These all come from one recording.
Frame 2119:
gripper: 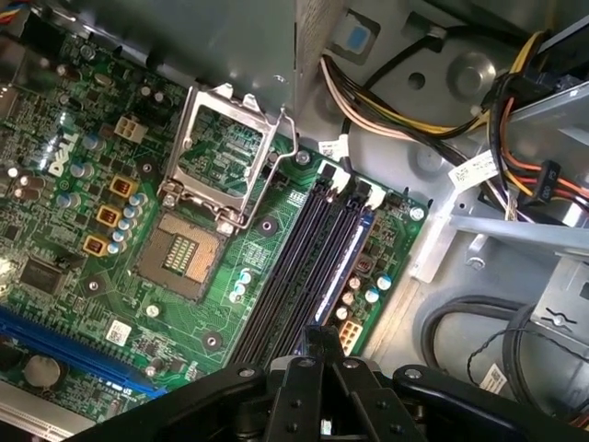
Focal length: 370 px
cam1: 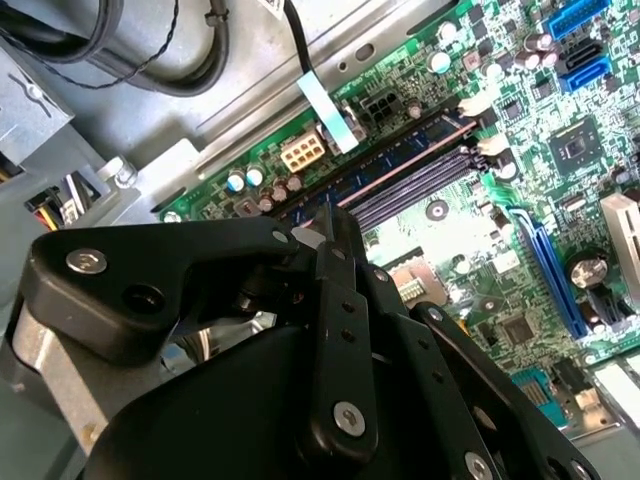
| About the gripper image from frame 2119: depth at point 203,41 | 13.7 centimeters |
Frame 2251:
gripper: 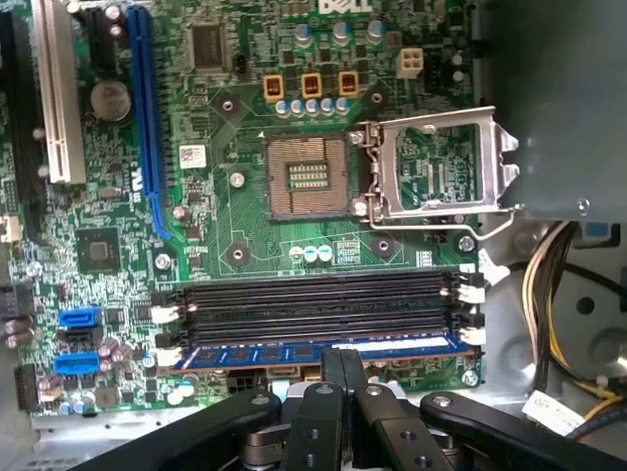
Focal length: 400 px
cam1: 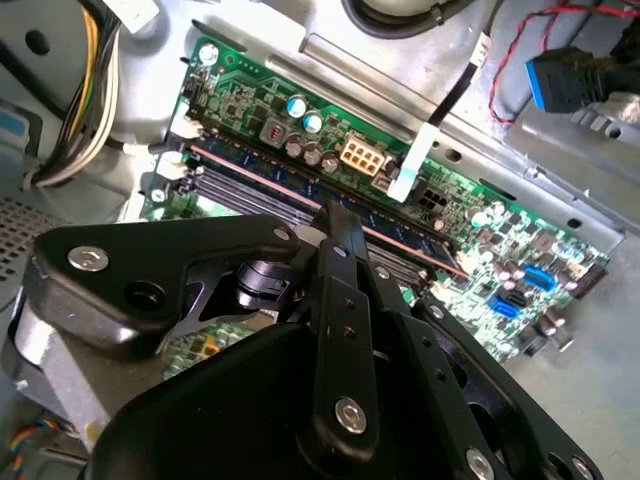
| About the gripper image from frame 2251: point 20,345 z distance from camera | 20.7 centimeters |
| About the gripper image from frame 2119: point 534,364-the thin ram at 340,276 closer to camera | the thin ram at 340,276 |
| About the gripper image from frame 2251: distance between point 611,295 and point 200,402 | 23.4 centimeters |
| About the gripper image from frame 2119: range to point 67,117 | 20.2 centimeters |
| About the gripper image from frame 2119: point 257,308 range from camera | 20.4 centimeters |
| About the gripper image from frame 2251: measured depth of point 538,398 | 19.0 centimeters |
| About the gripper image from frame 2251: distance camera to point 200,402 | 21.1 centimeters |
